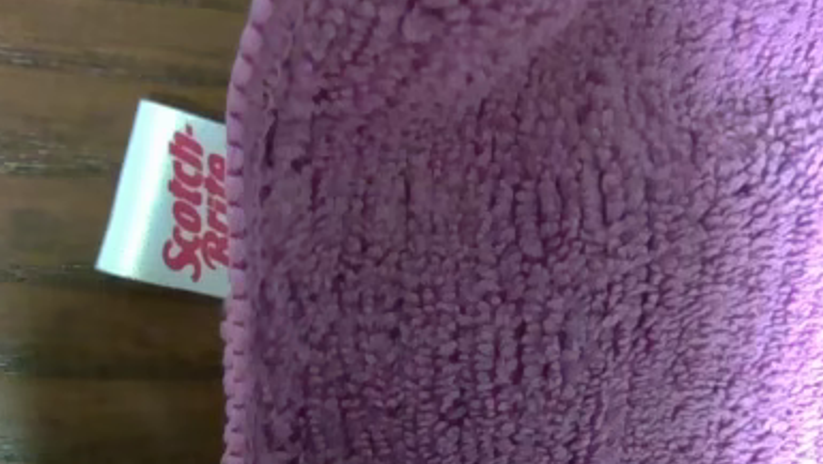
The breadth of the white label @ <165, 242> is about 0.012 meters.
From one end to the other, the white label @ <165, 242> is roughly 0.020 meters.
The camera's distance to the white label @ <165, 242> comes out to 0.082 meters.
